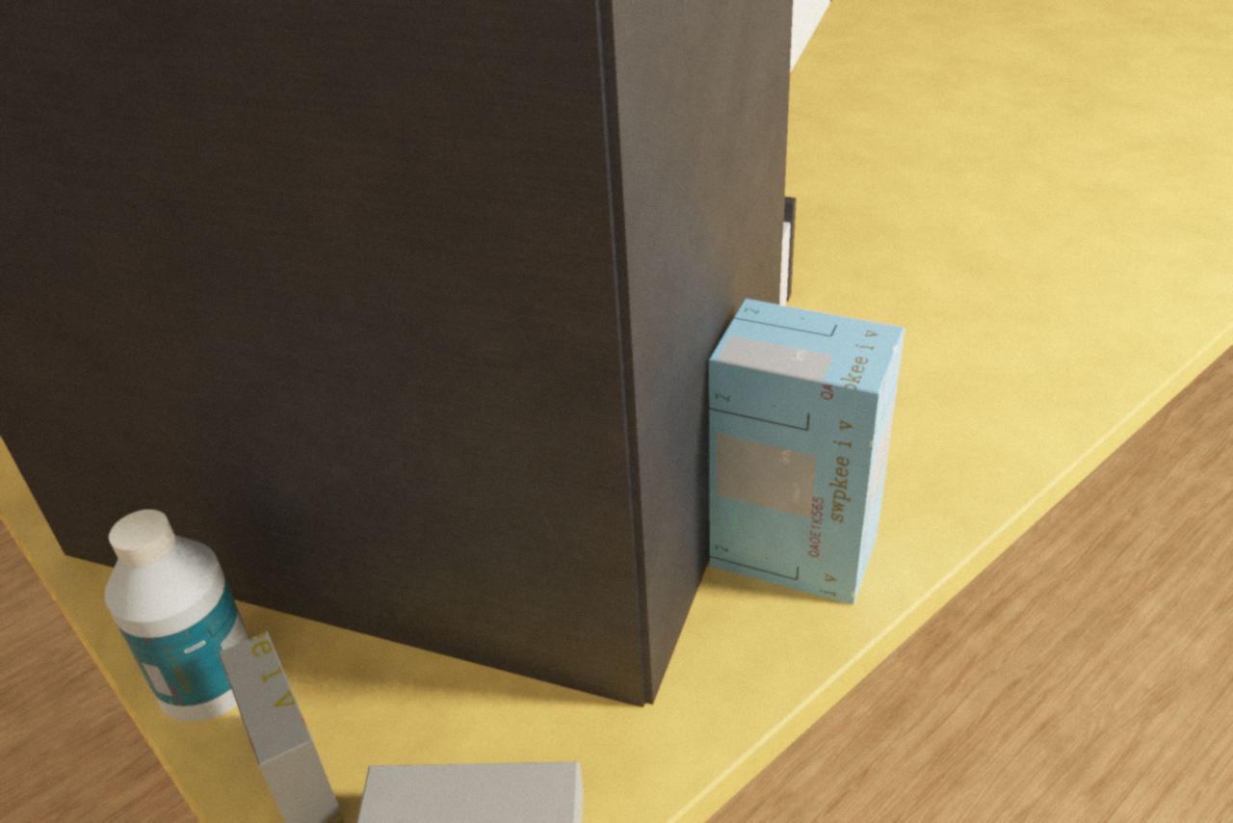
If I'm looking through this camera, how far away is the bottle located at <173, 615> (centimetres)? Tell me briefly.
Around 58.9 cm.
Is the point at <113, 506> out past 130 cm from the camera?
no
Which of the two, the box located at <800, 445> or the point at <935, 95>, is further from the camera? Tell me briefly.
The point at <935, 95>, by depth.
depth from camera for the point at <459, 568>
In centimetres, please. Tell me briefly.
Approximately 60.9 cm.
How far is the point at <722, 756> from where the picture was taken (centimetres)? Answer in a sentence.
I'd say 60.5 cm.
